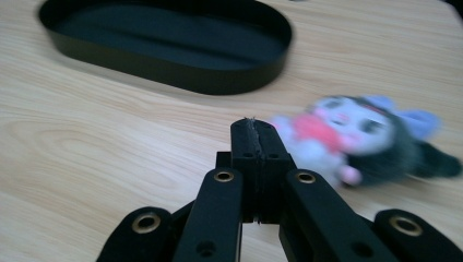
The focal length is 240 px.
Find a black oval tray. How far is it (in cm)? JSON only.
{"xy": [218, 83], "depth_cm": 21.5}
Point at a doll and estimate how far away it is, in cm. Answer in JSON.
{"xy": [361, 135], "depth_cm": 14.4}
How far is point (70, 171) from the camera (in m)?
0.169
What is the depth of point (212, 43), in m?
0.284
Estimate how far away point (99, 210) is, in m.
0.152
